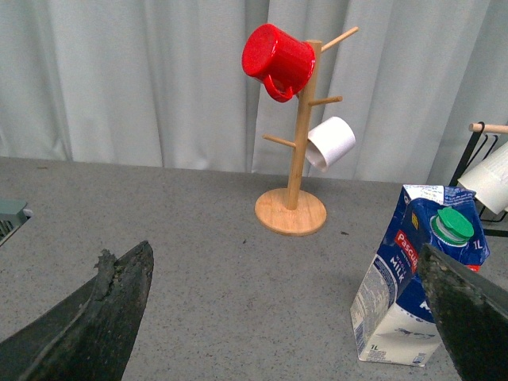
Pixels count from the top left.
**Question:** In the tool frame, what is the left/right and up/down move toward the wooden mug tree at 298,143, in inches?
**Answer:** right: 2.4 and down: 4.3

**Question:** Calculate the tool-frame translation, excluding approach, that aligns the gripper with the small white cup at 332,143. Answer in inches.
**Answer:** right: 4.6 and down: 4.3

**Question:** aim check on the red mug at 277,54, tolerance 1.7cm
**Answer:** No

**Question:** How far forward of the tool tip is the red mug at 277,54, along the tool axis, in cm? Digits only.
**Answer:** 33.0

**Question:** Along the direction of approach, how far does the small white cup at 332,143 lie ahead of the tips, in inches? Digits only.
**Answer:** 15.6

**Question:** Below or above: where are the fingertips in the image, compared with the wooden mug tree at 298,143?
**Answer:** Below

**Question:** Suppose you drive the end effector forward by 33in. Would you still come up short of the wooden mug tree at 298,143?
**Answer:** No

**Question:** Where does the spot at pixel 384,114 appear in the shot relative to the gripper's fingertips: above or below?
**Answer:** Above

